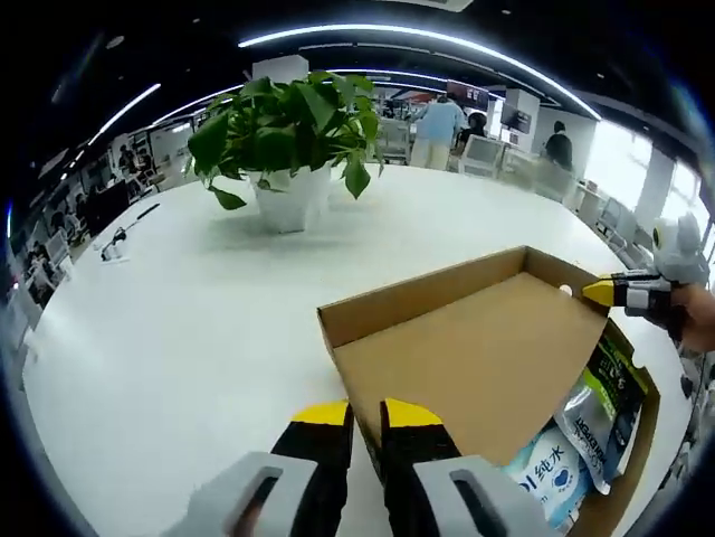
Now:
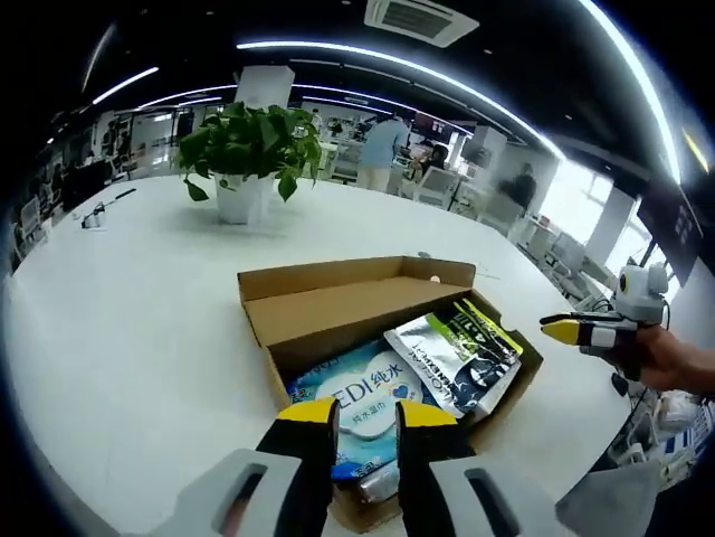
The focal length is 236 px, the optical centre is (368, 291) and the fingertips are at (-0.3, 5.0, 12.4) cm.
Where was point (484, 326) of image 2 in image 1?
[621, 366]
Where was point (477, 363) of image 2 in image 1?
[619, 418]
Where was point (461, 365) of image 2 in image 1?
[611, 426]
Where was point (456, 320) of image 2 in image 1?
[603, 367]
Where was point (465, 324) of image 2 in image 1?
[609, 371]
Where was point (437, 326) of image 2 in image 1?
[591, 381]
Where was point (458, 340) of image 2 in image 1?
[607, 395]
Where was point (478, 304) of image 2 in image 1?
[614, 339]
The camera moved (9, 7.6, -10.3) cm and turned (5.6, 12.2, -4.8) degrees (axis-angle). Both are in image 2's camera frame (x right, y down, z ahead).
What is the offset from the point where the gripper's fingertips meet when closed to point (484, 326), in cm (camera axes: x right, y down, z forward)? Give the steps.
Same point in image 1: (621, 366)
Lens distortion: too large to triangulate
Depth ≈ 28.2 cm
Right of the camera ≈ 15.3 cm
Down from the camera ≈ 4.6 cm
Offset = (right, down, depth) - fingertips = (15.3, 4.6, 28.2) - (-0.3, 5.0, 12.4) = (15.6, -0.4, 15.8) cm
Would the fingertips close on that exact spot? no
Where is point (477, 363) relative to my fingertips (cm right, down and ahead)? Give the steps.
Same point in image 1: (619, 418)
Lens distortion: too large to triangulate
Depth ≈ 23.7 cm
Right of the camera ≈ 12.3 cm
Down from the camera ≈ 8.1 cm
Offset = (right, down, depth) - fingertips = (12.3, 8.1, 23.7) - (-0.3, 5.0, 12.4) = (12.6, 3.1, 11.3) cm
Would the fingertips close on that exact spot? no
